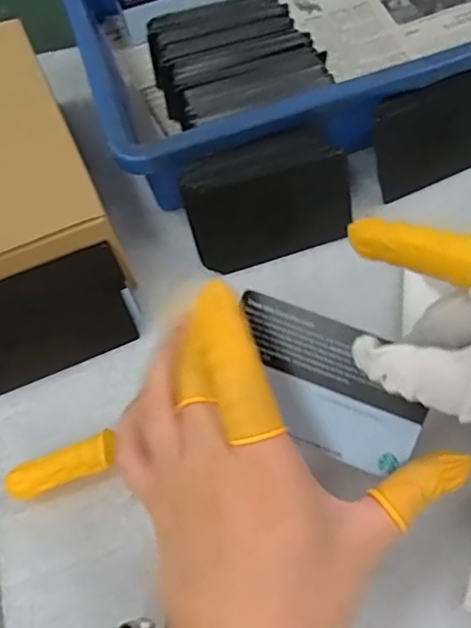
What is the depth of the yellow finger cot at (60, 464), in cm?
26.6
